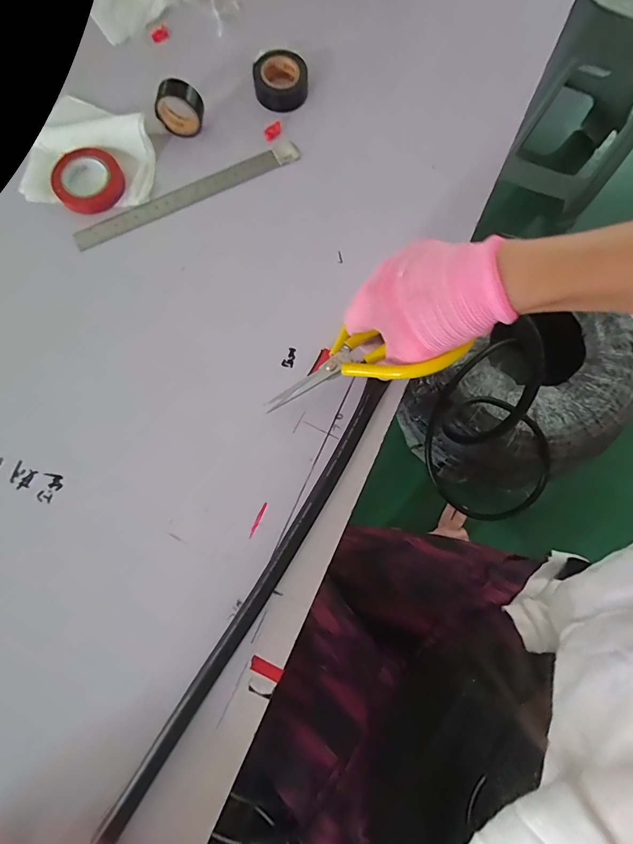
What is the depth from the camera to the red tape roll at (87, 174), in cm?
36.1
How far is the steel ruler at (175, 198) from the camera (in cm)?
37.0
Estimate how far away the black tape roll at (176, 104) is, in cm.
36.5
